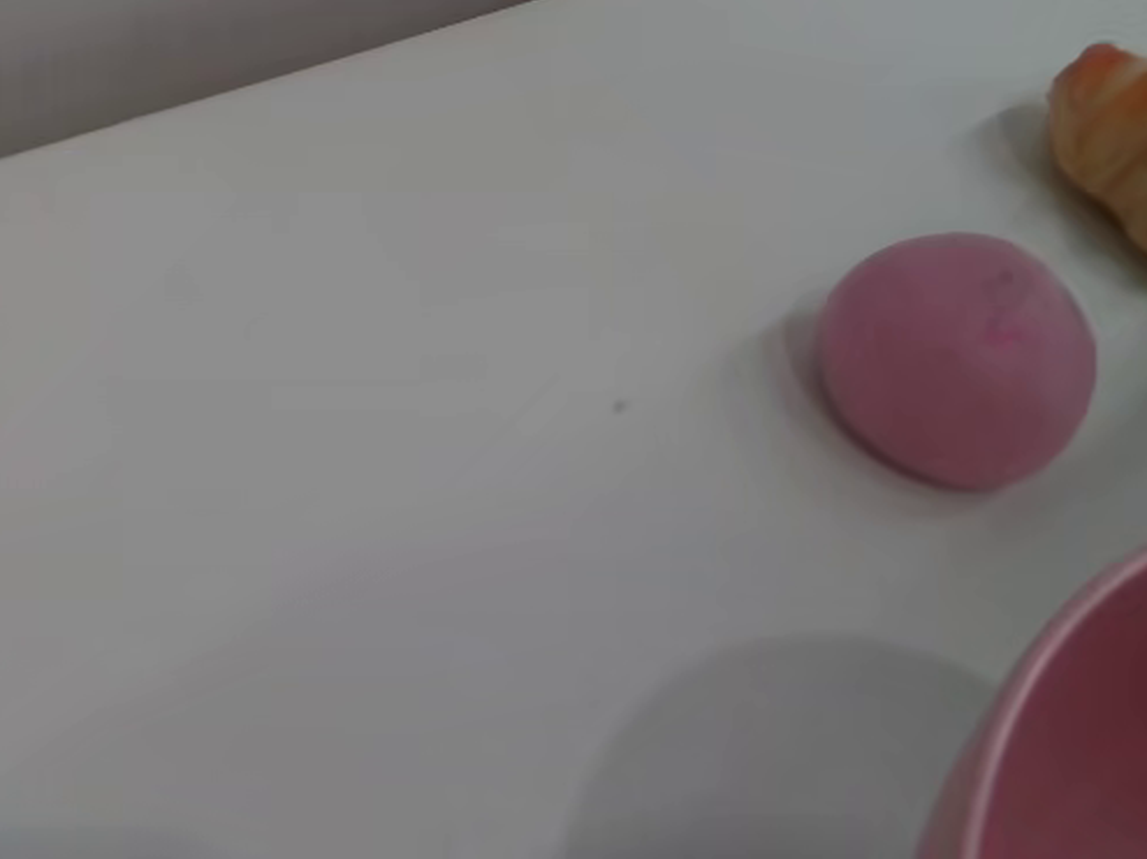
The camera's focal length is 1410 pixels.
Am I right that the small solid pink dome at pixel column 960, row 360 is wider than 0.04 meters?
[1] Yes [2] No
Answer: 1
Can you tell how far the small solid pink dome at pixel column 960, row 360 is from the camera?
[1] 0.325 meters [2] 0.103 meters [3] 0.058 meters [4] 0.183 meters
Answer: 1
